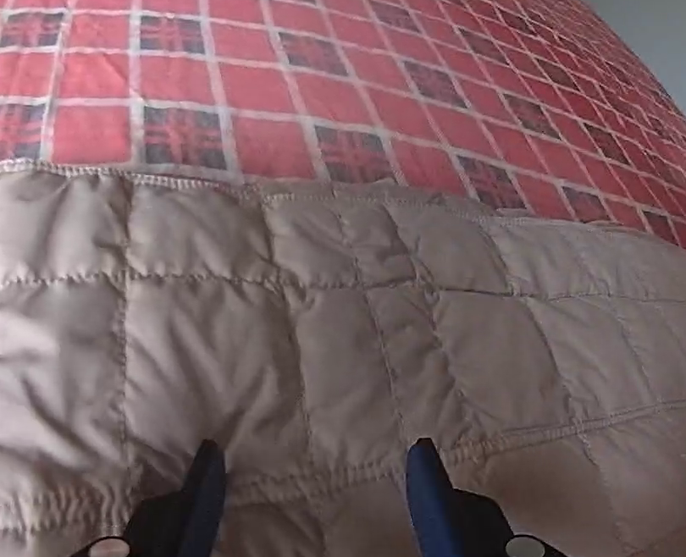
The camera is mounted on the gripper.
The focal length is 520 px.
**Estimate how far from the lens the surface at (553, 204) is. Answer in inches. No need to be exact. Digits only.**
13

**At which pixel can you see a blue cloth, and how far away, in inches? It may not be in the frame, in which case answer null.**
null

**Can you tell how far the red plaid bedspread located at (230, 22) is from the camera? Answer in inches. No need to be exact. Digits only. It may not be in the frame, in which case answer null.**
12

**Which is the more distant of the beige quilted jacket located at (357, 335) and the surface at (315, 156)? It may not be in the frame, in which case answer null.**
surface at (315, 156)

